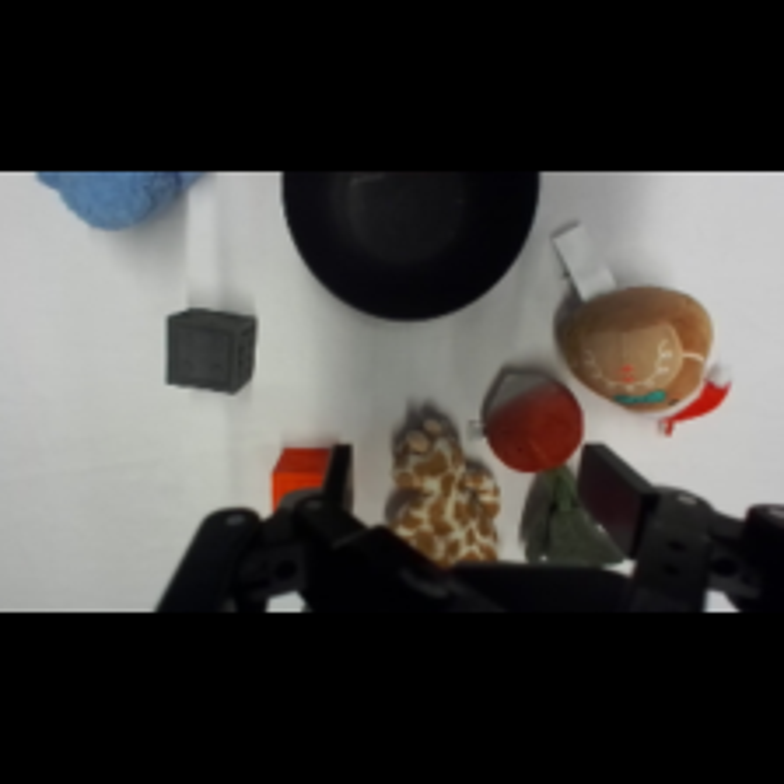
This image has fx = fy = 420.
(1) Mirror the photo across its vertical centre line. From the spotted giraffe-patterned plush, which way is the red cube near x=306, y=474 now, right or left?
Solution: right
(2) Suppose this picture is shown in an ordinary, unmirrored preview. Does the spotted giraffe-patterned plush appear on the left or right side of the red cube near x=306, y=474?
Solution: right
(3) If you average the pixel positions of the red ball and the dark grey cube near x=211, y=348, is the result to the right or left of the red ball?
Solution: left
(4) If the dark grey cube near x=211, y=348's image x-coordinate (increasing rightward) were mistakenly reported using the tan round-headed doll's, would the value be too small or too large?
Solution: too large
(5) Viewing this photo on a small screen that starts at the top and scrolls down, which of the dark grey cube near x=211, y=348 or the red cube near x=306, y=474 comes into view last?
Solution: the red cube
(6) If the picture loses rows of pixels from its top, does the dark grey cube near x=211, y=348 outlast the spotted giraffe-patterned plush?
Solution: no
